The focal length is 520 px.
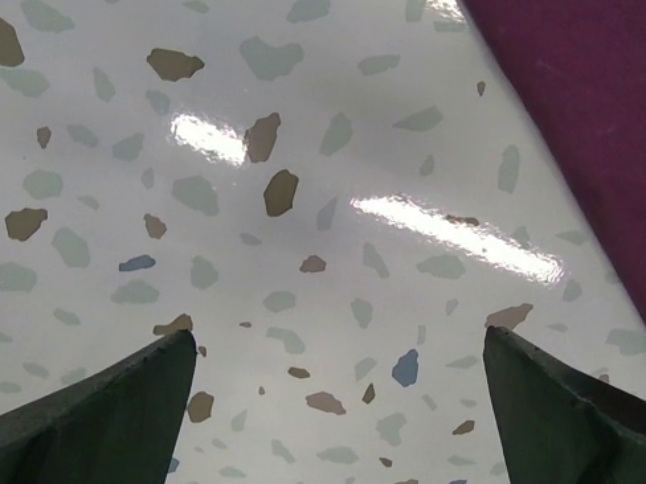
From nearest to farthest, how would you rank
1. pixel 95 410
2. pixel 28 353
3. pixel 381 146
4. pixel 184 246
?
pixel 95 410
pixel 381 146
pixel 184 246
pixel 28 353

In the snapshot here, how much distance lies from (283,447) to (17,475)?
8.11 inches

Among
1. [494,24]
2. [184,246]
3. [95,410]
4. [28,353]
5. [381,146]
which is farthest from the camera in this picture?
[28,353]

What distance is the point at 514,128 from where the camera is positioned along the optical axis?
0.632ft

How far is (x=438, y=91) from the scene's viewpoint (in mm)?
189

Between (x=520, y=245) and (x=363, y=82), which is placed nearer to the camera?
(x=363, y=82)

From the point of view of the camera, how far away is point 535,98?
18.5 centimetres

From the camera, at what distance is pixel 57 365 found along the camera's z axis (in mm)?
249

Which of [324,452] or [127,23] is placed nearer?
[127,23]

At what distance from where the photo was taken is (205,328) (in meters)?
0.237

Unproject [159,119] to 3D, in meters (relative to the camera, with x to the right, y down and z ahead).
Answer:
(-0.061, -0.046, 0.199)

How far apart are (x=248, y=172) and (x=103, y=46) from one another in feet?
0.216

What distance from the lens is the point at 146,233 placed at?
8.63 inches

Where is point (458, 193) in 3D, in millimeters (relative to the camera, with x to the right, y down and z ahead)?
(55, -19, 205)

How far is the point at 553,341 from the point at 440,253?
73mm

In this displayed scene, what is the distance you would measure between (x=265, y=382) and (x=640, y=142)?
0.193m

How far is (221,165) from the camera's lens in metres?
0.205

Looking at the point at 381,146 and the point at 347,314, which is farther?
the point at 347,314

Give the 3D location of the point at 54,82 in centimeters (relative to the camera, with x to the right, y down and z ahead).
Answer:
(-9.7, -5.8, 19.6)

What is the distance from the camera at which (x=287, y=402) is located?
0.829 feet

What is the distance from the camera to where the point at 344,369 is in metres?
0.243

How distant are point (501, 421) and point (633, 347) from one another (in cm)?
14.5

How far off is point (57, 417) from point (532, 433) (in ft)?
0.295
